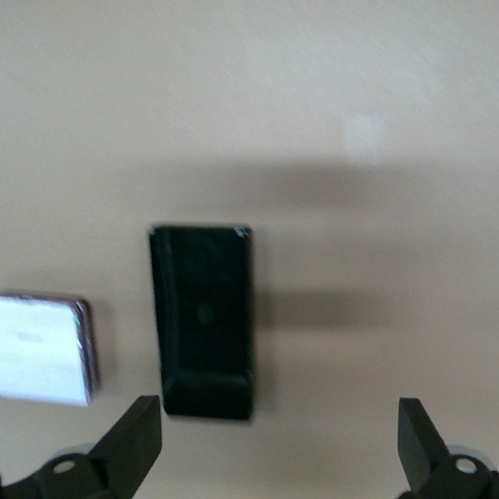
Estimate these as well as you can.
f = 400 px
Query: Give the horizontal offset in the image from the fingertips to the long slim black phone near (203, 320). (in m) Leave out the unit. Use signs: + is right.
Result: -0.06
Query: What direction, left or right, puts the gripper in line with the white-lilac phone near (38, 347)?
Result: left
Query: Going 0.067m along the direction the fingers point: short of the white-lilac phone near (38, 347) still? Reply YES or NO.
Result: YES
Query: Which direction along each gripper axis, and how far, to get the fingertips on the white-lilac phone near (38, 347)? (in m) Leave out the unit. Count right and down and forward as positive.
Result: (-0.19, 0.02, 0.14)
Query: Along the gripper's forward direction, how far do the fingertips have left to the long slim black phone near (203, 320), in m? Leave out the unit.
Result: 0.13
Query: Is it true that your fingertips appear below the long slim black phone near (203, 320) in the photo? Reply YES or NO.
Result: YES
